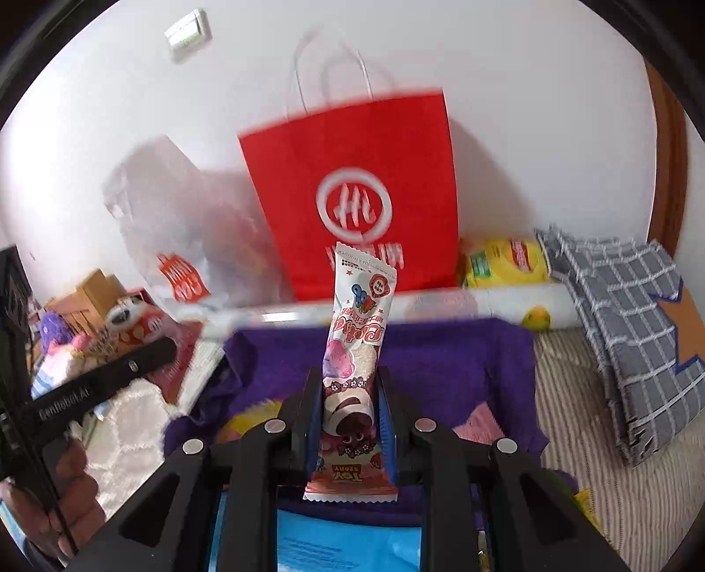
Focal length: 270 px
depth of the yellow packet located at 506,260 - 13.0 inches
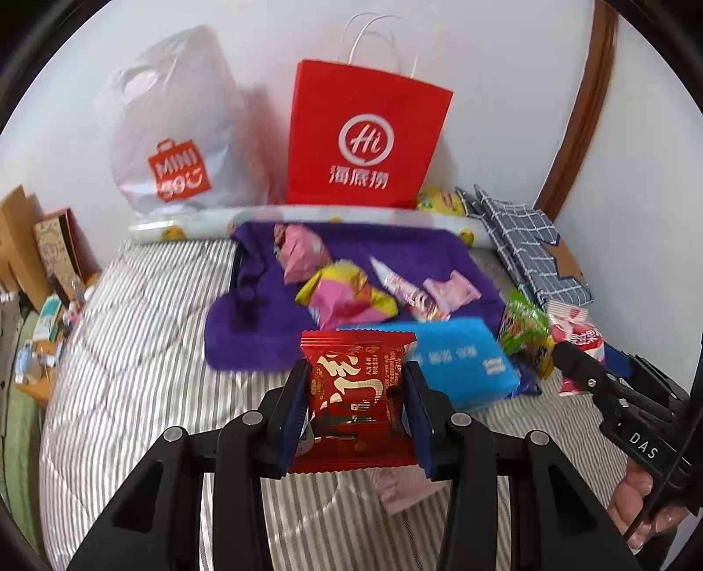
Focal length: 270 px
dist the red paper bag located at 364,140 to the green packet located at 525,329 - 13.4 inches
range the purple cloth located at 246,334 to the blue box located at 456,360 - 7.1 inches
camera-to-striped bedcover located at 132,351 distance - 8.2 inches
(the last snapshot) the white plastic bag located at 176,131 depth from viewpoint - 9.6 inches
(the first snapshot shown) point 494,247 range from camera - 13.7 inches
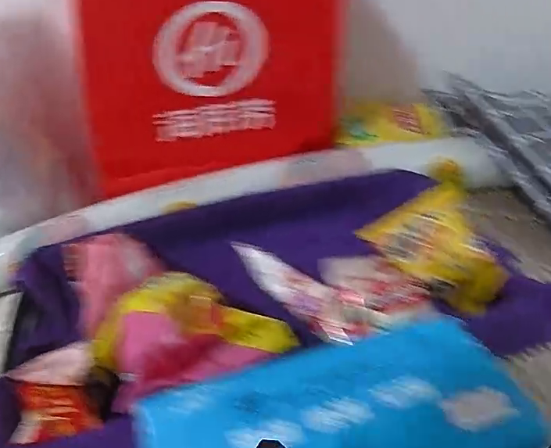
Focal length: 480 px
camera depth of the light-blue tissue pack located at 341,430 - 6.4 inches
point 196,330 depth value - 9.3 inches
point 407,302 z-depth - 10.3 inches
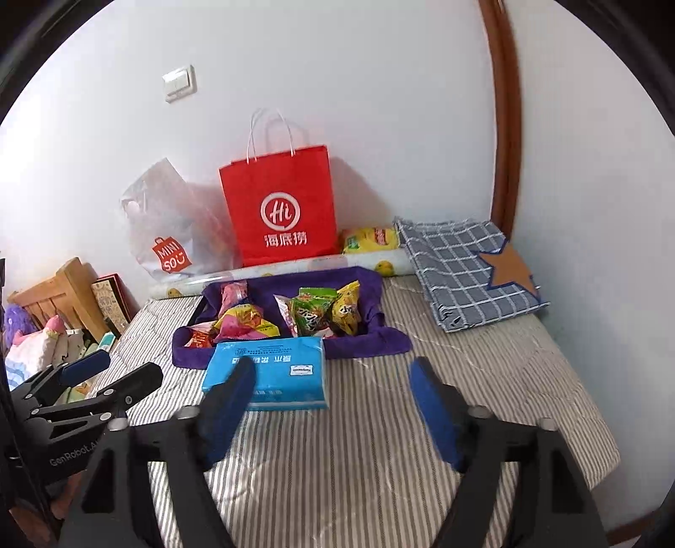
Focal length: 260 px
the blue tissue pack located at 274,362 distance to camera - 12.0 inches
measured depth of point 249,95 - 17.4 inches
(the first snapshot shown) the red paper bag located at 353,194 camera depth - 10.9 inches
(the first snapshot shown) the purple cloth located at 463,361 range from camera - 10.4 inches
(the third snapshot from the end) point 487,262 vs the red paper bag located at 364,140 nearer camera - the red paper bag located at 364,140
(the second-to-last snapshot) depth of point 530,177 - 15.9 inches
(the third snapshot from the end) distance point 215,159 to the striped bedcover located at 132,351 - 10.5 inches
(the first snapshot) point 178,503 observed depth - 1.7 inches
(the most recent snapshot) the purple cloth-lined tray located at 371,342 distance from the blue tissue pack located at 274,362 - 5.6 inches
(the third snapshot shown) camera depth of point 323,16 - 15.4 inches
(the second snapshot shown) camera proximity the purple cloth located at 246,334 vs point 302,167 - the purple cloth located at 246,334
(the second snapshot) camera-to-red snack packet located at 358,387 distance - 4.0 inches
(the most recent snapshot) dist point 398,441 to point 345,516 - 4.3 inches
